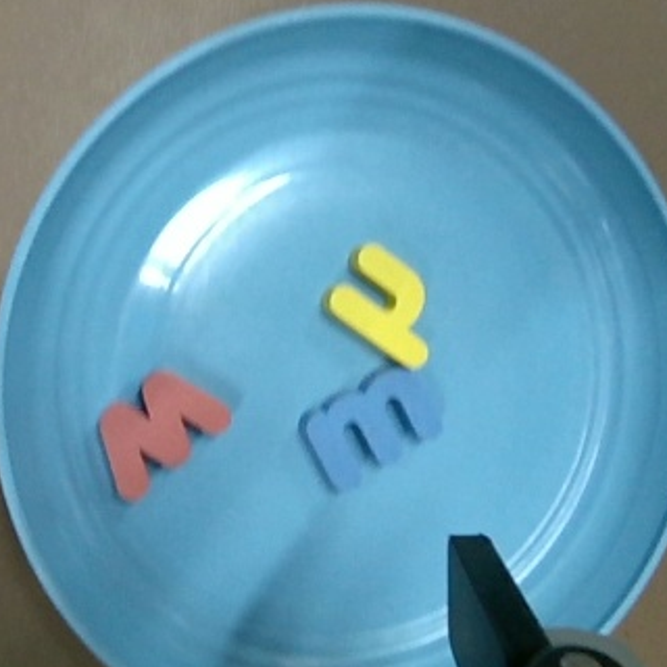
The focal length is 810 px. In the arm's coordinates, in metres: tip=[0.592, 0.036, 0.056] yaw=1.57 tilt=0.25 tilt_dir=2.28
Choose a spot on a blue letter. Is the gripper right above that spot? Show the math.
Blue letter: pixel (372, 422)
Going straight down, the gripper lands at: (183, 482)
Gap right in the image ≈ 0.053 m
Gap up in the image ≈ 0.014 m
Image right, in the arm's axes = (cos(yaw), sin(yaw)) = (cos(1.57), sin(1.57)) = (0.001, 1.000)
Image up, in the arm's axes = (-sin(yaw), cos(yaw)) = (-1.000, 0.001)
Move = gap right × image right + gap up × image up = 0.053 × (0.001, 1.000) + 0.014 × (-1.000, 0.001) = (-0.014, 0.053) m
Goal = tip + move = (0.592, 0.036) + (-0.014, 0.053) = (0.578, 0.089) m
Distance to move = √((-0.014)² + 0.053²) = 0.055 m
Lined up (within 0.02 m)? 0.055 ≥ 0.02, so no
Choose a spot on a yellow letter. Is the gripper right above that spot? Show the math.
Yellow letter: pixel (376, 313)
Going straight down, the gripper lands at: (183, 482)
Gap right in the image ≈ 0.054 m
Gap up in the image ≈ 0.045 m
Image right, in the arm's axes = (cos(yaw), sin(yaw)) = (cos(1.57), sin(1.57)) = (0.001, 1.000)
Image up, in the arm's axes = (-sin(yaw), cos(yaw)) = (-1.000, 0.001)
Move = gap right × image right + gap up × image up = 0.054 × (0.001, 1.000) + 0.045 × (-1.000, 0.001) = (-0.045, 0.054) m
Goal = tip + move = (0.592, 0.036) + (-0.045, 0.054) = (0.547, 0.090) m
Distance to move = √((-0.045)² + 0.054²) = 0.070 m
Lined up (within 0.02 m)? 0.070 ≥ 0.02, so no
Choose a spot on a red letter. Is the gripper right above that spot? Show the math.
Red letter: pixel (161, 436)
Going straight down, the gripper lands at: (183, 482)
Gap right in the image ≈ -0.006 m
Gap up in the image ≈ 0.014 m
Image right, in the arm's axes = (cos(yaw), sin(yaw)) = (cos(1.57), sin(1.57)) = (0.001, 1.000)
Image up, in the arm's axes = (-sin(yaw), cos(yaw)) = (-1.000, 0.001)
Move = gap right × image right + gap up × image up = -0.006 × (0.001, 1.000) + 0.014 × (-1.000, 0.001) = (-0.014, -0.006) m
Goal = tip + move = (0.592, 0.036) + (-0.014, -0.006) = (0.578, 0.030) m
Distance to move = √((-0.014)² + (-0.006)²) = 0.015 m
Lined up (within 0.02 m)? 0.015 < 0.02, so yes
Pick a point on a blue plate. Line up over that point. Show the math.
Blue plate: pixel (532, 230)
Going straight down, the gripper lands at: (183, 482)
Gap right in the image ≈ 0.106 m
Gap up in the image ≈ 0.069 m
Image right, in the arm's axes = (cos(yaw), sin(yaw)) = (cos(1.57), sin(1.57)) = (0.001, 1.000)
Image up, in the arm's axes = (-sin(yaw), cos(yaw)) = (-1.000, 0.001)
Move = gap right × image right + gap up × image up = 0.106 × (0.001, 1.000) + 0.069 × (-1.000, 0.001) = (-0.069, 0.106) m
Goal = tip + move = (0.592, 0.036) + (-0.069, 0.106) = (0.523, 0.142) m
Distance to move = √((-0.069)² + 0.106²) = 0.126 m
Already lined up (within 0.02 m)? 0.126 ≥ 0.02, so no
